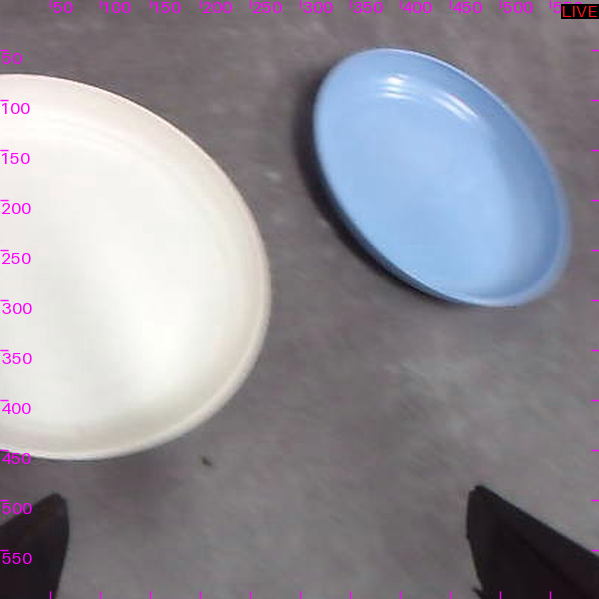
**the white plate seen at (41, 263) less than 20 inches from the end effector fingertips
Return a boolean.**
true

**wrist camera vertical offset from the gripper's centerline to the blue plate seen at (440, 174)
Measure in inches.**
up 0.9 inches

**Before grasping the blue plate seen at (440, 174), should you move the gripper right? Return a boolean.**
true

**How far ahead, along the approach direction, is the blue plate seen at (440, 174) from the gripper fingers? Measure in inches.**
~15.3 inches

